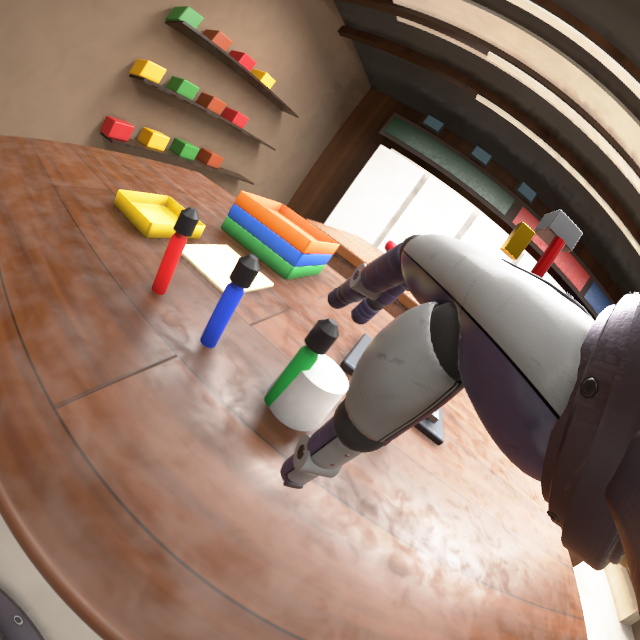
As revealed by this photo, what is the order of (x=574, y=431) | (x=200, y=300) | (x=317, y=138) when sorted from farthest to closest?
1. (x=317, y=138)
2. (x=200, y=300)
3. (x=574, y=431)

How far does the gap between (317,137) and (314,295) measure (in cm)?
638.8

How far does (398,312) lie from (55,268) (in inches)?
64.97

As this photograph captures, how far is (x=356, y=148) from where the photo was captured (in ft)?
19.711

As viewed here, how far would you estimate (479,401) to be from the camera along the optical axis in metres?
0.061

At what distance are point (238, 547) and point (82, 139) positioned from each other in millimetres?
3657

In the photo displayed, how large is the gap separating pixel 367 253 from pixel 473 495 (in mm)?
1923

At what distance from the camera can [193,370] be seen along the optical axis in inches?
10.61

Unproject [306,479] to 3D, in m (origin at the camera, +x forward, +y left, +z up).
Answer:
(0.134, 0.007, -0.081)

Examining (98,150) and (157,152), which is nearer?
(98,150)

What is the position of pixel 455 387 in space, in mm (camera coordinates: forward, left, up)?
(79, -40, -20)

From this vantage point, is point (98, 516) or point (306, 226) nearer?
point (98, 516)

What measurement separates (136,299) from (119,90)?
3422mm

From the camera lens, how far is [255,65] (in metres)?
2.971

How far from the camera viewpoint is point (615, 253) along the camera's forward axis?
3.606 meters

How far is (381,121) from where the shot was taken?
5.658 metres

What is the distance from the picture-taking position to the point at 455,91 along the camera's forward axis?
3.587 meters

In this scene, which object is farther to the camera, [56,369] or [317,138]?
[317,138]

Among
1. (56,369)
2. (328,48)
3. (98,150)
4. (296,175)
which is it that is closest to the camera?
(56,369)

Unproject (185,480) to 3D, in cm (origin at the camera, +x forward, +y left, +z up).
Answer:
(17.5, 9.8, -11.6)

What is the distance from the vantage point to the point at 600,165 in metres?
2.321

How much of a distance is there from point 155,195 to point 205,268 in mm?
248

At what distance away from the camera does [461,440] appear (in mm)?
496
